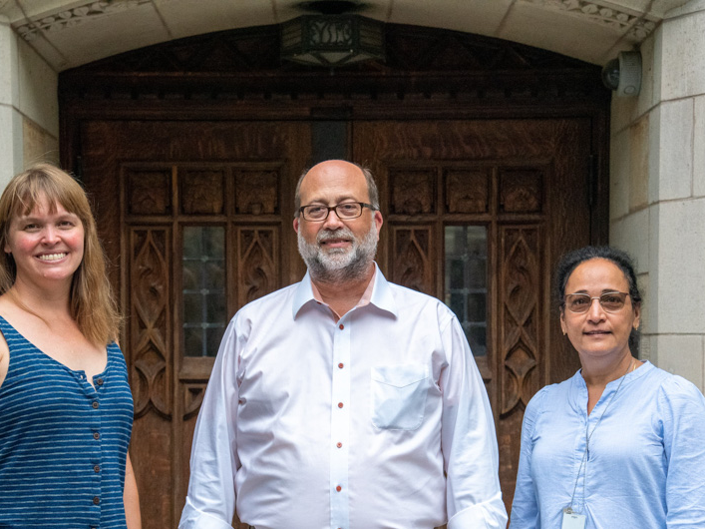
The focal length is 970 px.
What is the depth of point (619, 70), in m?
3.613
